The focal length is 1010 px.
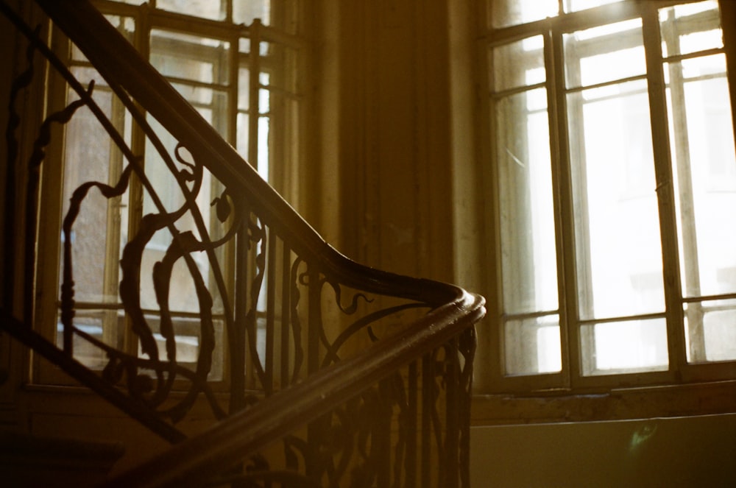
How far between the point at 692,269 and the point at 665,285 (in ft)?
0.40

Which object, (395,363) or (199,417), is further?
(199,417)

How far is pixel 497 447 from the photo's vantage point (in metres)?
3.73

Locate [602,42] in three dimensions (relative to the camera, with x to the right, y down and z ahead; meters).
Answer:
(1.02, -0.88, 4.40)

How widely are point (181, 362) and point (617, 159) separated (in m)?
1.99

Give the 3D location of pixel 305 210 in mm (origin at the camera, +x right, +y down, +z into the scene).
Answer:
(-275, -146, 4469)

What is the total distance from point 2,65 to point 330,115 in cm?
139

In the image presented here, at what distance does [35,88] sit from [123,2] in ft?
2.00

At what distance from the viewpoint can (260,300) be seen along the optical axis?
4.35 metres

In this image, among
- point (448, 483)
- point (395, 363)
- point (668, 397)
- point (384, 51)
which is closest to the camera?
point (395, 363)

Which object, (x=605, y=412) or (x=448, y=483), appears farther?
(x=605, y=412)

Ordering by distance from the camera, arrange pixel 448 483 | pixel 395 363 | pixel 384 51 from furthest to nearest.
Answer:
pixel 384 51 > pixel 448 483 > pixel 395 363

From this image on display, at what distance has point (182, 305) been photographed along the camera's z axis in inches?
161

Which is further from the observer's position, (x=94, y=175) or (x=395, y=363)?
(x=94, y=175)

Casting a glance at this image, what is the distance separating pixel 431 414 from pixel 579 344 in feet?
6.03

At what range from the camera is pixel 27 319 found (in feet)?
6.68

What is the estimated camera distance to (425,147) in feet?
14.5

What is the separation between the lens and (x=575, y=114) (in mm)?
4383

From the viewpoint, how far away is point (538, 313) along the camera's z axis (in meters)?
4.25

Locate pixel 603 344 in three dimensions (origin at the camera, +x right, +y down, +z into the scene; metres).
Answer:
(0.96, 0.41, 4.11)

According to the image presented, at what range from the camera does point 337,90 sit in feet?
14.9

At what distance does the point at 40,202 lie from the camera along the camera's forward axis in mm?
3930

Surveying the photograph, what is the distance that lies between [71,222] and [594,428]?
2.20 meters
